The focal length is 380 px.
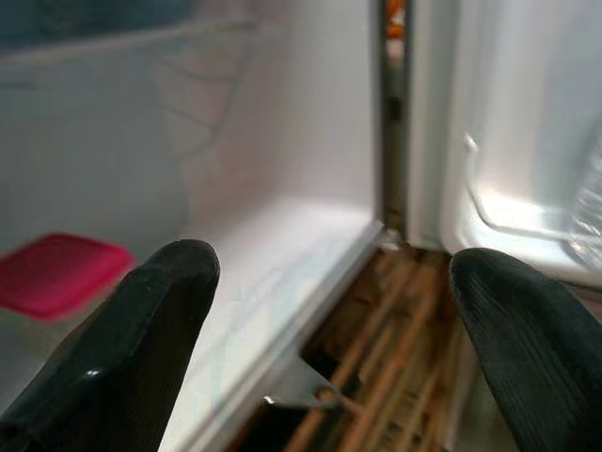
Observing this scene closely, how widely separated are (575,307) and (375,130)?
257mm

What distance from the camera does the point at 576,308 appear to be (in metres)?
0.063

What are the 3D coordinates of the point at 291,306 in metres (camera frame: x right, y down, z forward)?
(-0.010, 0.059, 0.279)

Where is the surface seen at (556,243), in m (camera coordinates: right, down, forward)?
(0.164, 0.012, 0.249)

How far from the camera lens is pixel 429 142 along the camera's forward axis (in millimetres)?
286

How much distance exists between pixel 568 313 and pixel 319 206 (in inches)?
11.92

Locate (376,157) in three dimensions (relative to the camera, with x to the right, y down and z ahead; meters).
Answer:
(0.060, -0.056, 0.318)

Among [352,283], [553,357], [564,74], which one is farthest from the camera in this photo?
[352,283]

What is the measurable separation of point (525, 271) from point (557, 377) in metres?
0.020

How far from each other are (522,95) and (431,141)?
0.064 meters

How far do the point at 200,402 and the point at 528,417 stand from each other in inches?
7.68

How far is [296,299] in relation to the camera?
284 mm

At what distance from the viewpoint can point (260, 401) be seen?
0.788ft

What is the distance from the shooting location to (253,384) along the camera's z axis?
0.772ft

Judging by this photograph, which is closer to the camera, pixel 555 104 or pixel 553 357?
pixel 553 357

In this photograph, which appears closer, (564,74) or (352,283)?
(564,74)

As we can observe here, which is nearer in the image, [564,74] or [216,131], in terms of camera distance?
[564,74]

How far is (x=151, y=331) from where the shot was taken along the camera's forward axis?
0.063m

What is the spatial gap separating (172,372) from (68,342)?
0.021 metres

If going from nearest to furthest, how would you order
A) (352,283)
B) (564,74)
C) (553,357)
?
(553,357)
(564,74)
(352,283)

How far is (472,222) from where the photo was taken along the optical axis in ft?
0.894

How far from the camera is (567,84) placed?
0.227 m

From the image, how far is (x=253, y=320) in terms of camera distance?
27.0 cm
